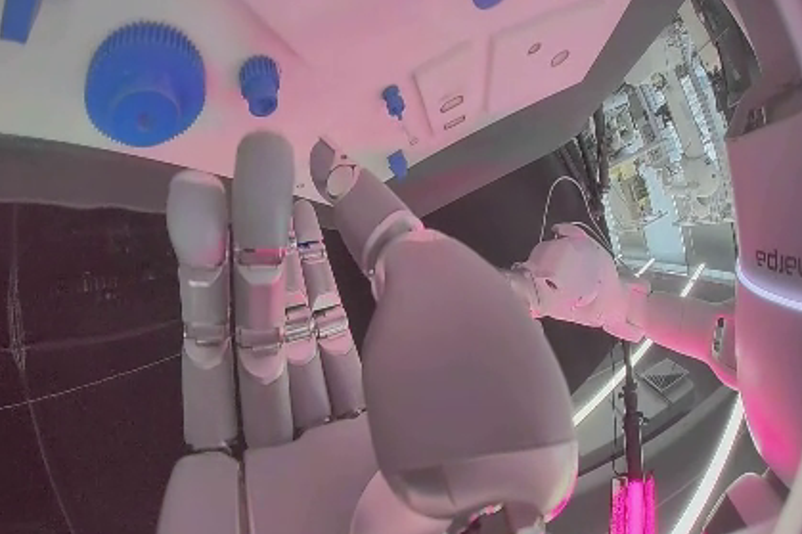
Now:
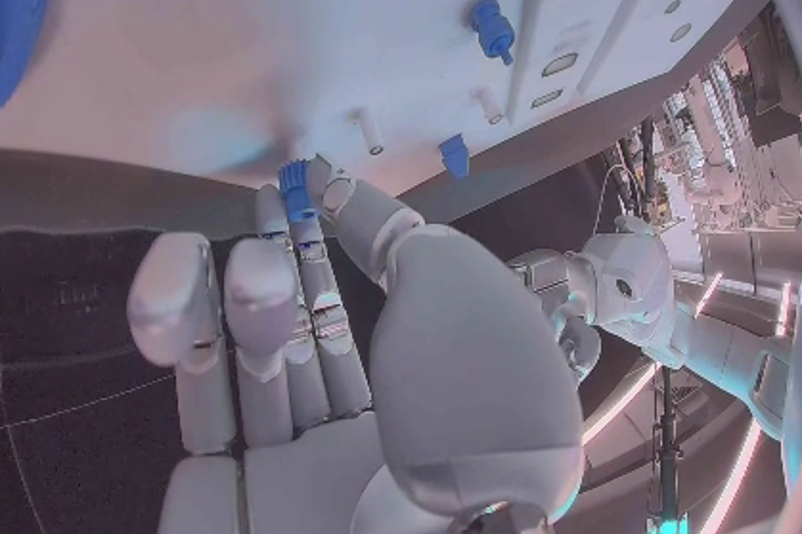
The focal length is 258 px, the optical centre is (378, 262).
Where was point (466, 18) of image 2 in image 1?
[380, 95]
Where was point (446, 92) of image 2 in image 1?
[381, 128]
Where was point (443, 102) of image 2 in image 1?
[380, 134]
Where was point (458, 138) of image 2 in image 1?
[399, 153]
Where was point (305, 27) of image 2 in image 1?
[302, 113]
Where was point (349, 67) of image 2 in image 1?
[323, 125]
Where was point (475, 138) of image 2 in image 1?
[409, 154]
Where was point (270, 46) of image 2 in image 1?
[286, 121]
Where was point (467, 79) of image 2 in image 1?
[392, 120]
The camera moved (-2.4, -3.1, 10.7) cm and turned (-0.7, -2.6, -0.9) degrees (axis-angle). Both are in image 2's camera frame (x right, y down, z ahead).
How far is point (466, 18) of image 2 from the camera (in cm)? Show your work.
Match in image 1: (380, 95)
Lens distortion: too large to triangulate
Depth ~ 8.4 cm
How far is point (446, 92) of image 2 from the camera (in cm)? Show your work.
Match in image 1: (381, 128)
Lens distortion: too large to triangulate
Depth ~ 13.2 cm
